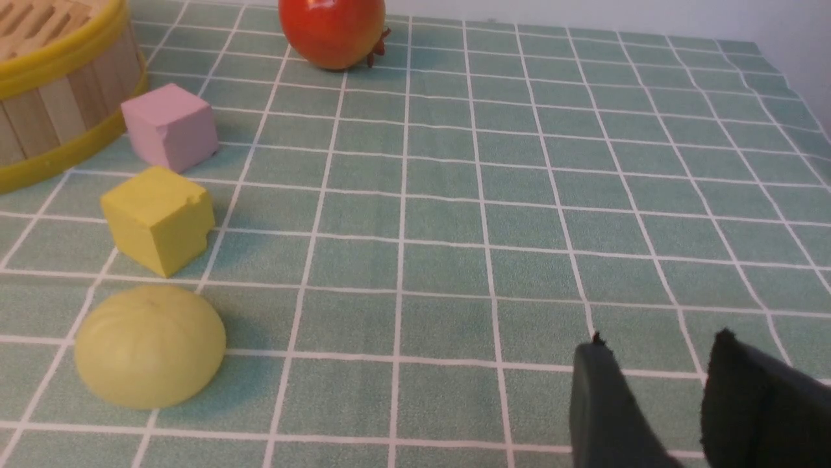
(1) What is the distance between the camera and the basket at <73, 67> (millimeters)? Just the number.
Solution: 324
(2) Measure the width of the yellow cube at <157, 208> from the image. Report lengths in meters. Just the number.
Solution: 0.053
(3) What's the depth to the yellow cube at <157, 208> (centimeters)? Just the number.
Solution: 27.9
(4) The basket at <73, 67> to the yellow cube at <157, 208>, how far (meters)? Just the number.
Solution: 0.114
